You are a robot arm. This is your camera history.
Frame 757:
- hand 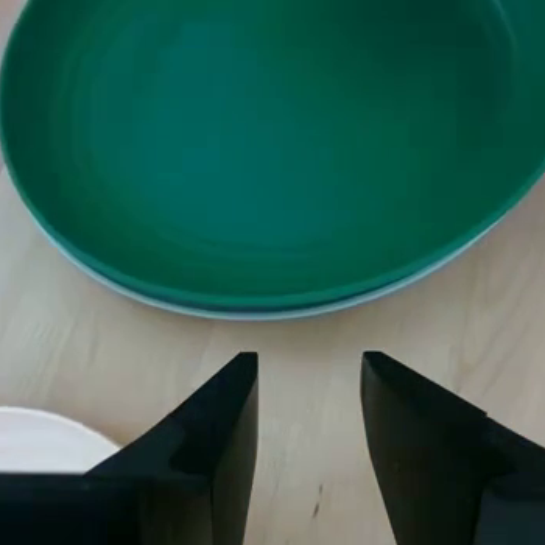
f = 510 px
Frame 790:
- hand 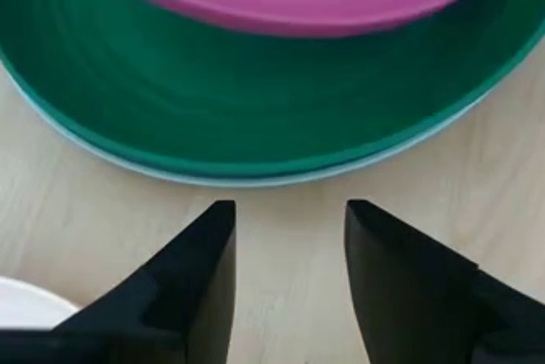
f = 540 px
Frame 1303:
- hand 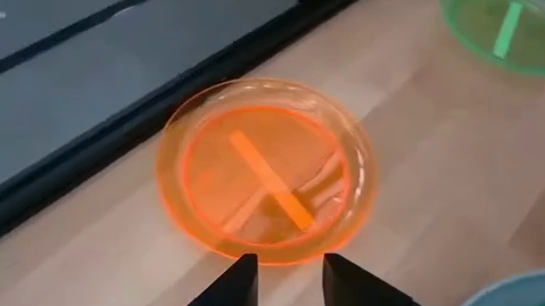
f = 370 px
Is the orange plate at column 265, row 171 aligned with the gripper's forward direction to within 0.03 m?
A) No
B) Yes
B) Yes
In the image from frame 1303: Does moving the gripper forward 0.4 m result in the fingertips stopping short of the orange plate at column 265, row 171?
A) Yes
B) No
B) No
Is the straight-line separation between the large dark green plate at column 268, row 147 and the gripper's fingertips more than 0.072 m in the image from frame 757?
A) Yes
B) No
A) Yes
